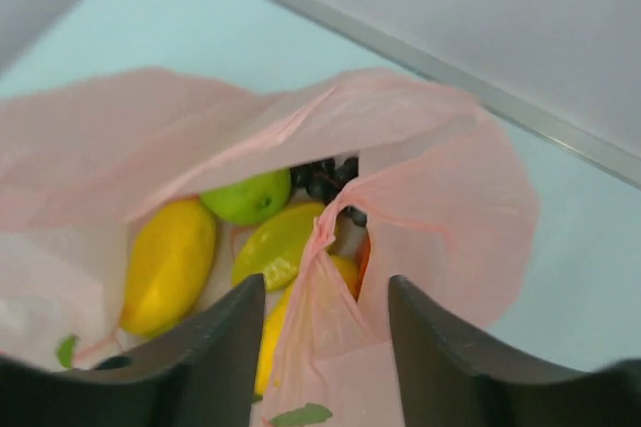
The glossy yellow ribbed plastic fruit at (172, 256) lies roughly 22.5 cm from the fingertips.
